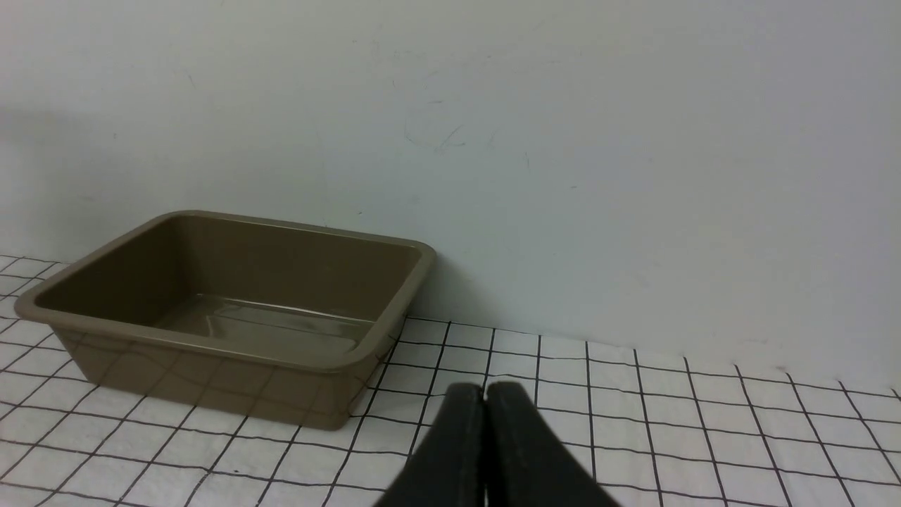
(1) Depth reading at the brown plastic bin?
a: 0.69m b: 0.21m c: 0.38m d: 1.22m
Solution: a
